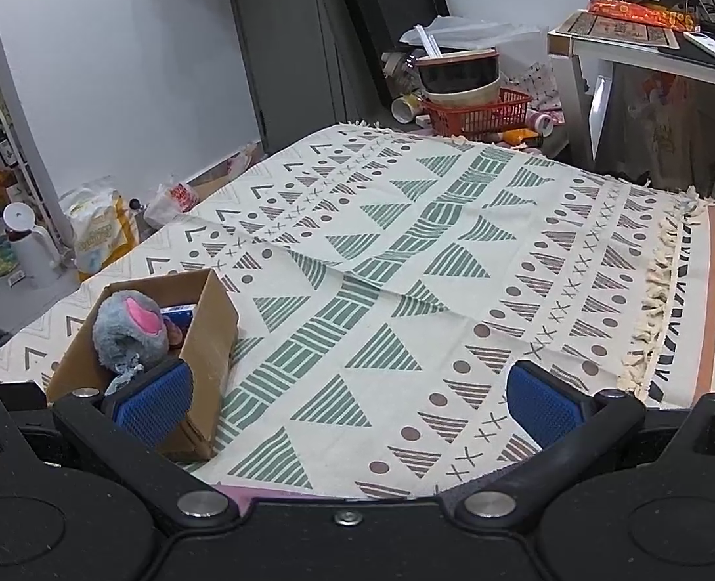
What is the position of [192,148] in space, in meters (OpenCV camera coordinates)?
(-0.623, -0.530, 1.723)

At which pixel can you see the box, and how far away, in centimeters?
[203,337], 45.9 centimeters

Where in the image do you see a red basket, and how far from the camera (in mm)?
(472, 111), 837 mm

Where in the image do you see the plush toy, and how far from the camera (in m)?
(127,327), 0.471 m

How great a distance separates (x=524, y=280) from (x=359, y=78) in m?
0.678

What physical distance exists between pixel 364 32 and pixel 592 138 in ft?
1.863

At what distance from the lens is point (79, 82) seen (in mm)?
1283

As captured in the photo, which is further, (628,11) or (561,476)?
(628,11)

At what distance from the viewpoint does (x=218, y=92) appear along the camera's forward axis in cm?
172.9

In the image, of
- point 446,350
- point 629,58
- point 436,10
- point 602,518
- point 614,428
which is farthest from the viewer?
point 436,10

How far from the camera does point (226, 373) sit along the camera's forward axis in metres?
0.498

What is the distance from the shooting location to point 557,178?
699 mm

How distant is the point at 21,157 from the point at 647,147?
1.927 metres

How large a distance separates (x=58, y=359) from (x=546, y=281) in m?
0.644

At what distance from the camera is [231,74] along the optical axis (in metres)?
1.740

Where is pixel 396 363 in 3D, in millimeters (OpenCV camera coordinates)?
(39, 74, 493)

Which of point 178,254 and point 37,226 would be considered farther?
point 37,226

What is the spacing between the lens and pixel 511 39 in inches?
33.29

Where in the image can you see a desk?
(676, 59)

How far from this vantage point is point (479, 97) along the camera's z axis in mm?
820

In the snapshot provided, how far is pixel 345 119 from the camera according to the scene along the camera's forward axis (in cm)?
164.3
